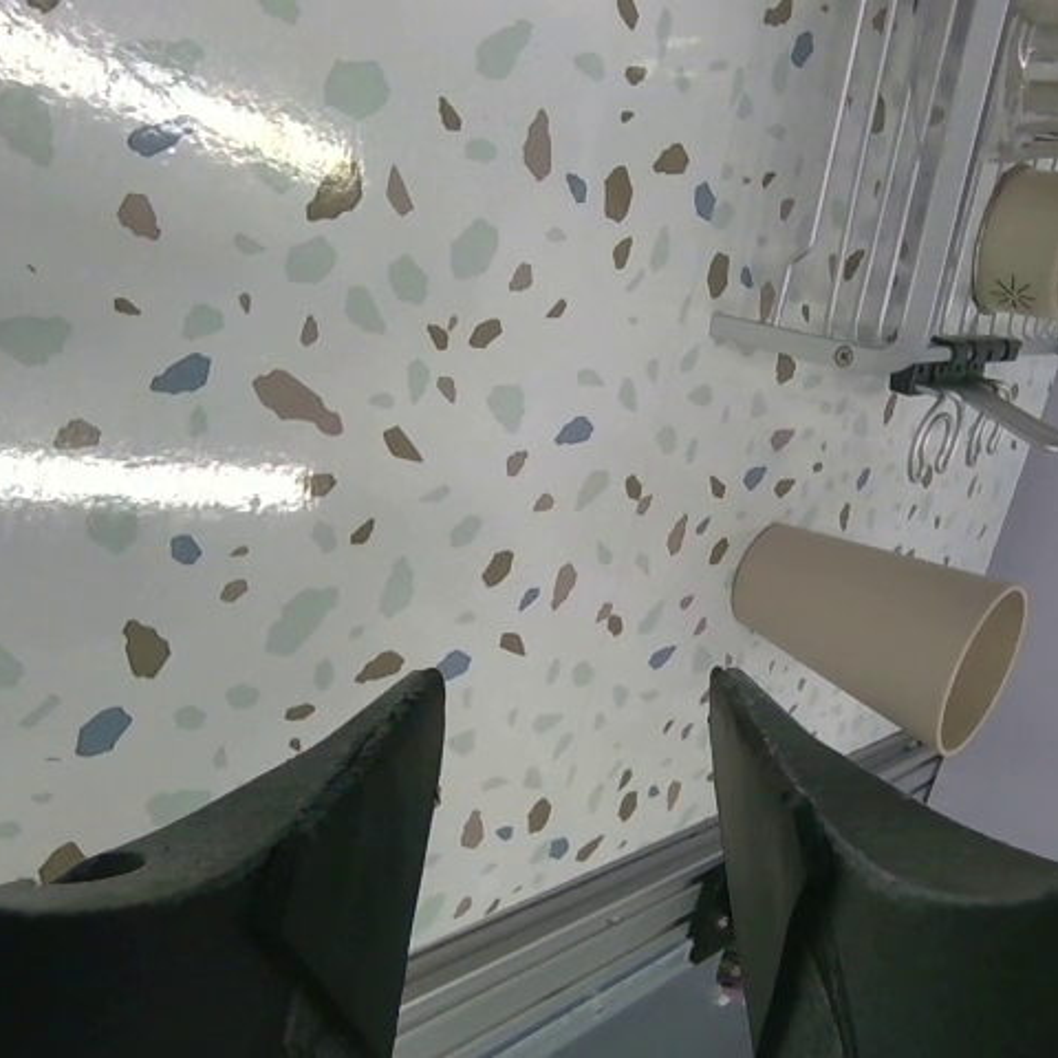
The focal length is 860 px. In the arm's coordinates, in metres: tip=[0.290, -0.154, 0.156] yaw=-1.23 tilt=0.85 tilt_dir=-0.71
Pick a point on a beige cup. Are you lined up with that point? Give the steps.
Beige cup: at (918, 638)
Where the gripper would land if it went straight down: (225, 458)
Offset right in the image ≈ 0.242 m
Offset up in the image ≈ -0.122 m
Image right, in the arm's axes = (cos(yaw), sin(yaw)) = (cos(-1.23), sin(-1.23)) = (0.334, -0.942)
Image up, in the arm's axes = (-sin(yaw), cos(yaw)) = (0.942, 0.334)
Move = offset right × image right + offset up × image up = 0.242 × (0.334, -0.942) + (-0.122) × (0.942, 0.334) = (-0.034, -0.269) m
New position = tip + move = (0.290, -0.154) + (-0.034, -0.269) = (0.256, -0.423) m
Distance to move = √((-0.034)² + (-0.269)²) = 0.271 m
Lined up (within 0.02 m)? 0.271 ≥ 0.02, so no
